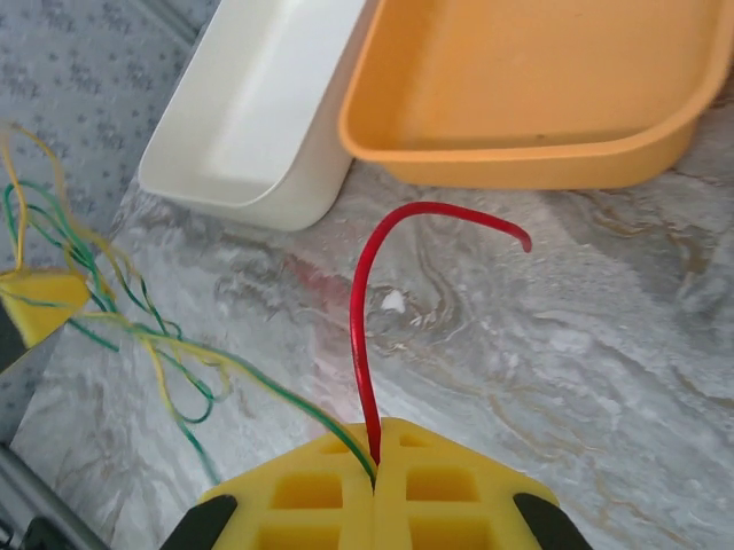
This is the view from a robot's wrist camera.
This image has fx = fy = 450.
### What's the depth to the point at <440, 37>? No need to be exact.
0.42 m

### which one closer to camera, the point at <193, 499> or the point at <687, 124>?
the point at <687, 124>

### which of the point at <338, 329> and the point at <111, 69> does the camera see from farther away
the point at <111, 69>

